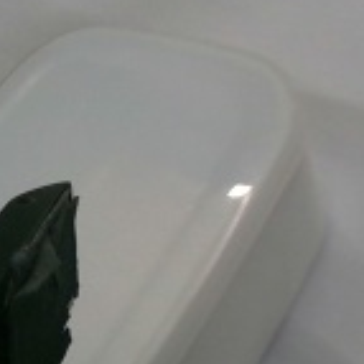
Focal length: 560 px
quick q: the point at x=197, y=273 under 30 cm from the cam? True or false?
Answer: True
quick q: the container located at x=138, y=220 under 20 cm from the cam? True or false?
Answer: True
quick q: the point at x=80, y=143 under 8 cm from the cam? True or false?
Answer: False
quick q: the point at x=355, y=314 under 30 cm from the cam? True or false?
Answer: True
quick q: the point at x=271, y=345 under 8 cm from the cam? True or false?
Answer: False
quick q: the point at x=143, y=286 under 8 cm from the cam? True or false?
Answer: False
